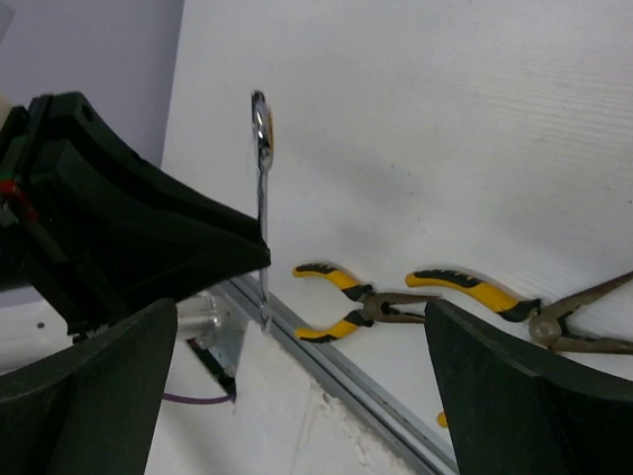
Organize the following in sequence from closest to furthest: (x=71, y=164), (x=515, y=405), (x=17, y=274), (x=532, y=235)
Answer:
1. (x=515, y=405)
2. (x=71, y=164)
3. (x=17, y=274)
4. (x=532, y=235)

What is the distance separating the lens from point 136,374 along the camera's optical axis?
111 millimetres

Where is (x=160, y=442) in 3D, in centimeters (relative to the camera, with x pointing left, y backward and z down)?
(25.9, -71.9, 34.0)

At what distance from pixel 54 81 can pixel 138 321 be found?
653mm

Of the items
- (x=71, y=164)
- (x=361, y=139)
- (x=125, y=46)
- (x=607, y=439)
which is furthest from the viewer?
(x=125, y=46)

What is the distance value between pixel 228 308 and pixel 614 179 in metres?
0.422

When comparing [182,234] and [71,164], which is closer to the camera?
[71,164]

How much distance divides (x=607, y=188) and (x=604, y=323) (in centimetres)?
7.4

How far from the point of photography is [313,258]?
0.431 metres

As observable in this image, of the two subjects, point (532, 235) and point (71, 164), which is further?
point (532, 235)

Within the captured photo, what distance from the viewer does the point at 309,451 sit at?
428mm

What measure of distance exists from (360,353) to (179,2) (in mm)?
607

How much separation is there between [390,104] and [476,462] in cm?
30.1

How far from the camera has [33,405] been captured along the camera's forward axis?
69mm

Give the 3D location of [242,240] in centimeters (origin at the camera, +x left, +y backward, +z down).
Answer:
(3.9, -22.9, 0.1)

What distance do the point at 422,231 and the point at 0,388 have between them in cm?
29.5

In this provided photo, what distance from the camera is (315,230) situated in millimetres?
428

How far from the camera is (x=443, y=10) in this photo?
1.056ft

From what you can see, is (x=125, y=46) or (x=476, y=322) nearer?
(x=476, y=322)

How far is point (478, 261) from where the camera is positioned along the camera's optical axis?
0.302m

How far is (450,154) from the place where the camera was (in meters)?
0.319

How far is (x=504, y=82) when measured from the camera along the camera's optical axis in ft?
0.947

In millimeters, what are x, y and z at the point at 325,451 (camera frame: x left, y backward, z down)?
(-8, -410, 200)
